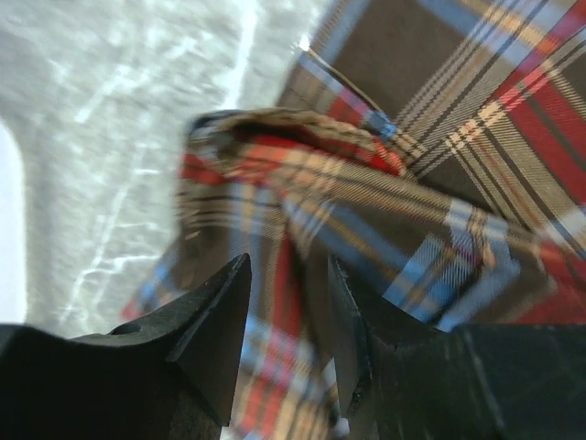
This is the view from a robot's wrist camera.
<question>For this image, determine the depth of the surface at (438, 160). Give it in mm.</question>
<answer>148</answer>
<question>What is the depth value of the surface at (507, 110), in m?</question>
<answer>0.132</answer>
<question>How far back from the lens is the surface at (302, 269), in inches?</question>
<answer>6.6</answer>
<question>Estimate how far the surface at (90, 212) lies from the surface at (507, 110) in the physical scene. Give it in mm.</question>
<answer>343</answer>
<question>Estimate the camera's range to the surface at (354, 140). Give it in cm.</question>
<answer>15.4</answer>
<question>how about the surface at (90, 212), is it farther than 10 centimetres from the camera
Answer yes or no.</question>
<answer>yes</answer>
